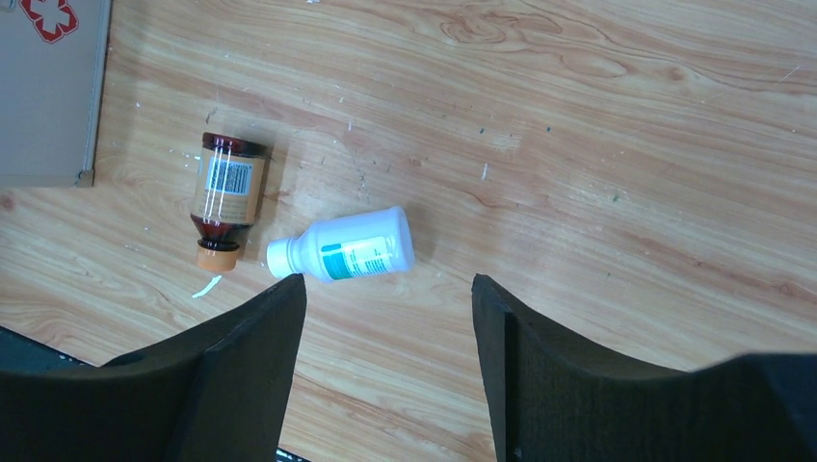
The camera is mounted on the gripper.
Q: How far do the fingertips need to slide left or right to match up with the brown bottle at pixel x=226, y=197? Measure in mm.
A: left 119 millimetres
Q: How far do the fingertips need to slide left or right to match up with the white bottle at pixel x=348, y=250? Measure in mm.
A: left 31 millimetres
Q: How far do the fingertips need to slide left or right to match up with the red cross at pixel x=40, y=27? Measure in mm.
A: left 249 millimetres
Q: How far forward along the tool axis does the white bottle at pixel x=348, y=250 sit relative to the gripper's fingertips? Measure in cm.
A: 8.4 centimetres
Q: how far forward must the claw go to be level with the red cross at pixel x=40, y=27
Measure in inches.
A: 8.3 inches
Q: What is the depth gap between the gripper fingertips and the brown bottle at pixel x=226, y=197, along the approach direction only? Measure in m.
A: 0.122 metres
